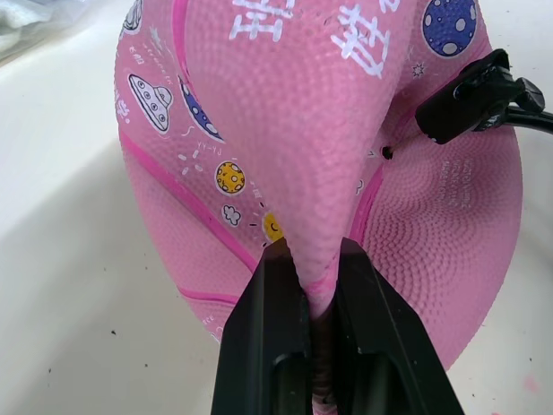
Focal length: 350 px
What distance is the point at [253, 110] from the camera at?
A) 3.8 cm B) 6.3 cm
B
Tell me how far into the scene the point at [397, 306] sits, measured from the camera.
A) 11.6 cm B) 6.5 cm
B
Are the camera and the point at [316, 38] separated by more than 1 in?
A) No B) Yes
B
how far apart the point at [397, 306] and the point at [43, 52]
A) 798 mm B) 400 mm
B
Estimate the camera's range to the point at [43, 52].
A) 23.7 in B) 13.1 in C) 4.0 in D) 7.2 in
B
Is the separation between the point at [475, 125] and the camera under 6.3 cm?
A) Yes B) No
B
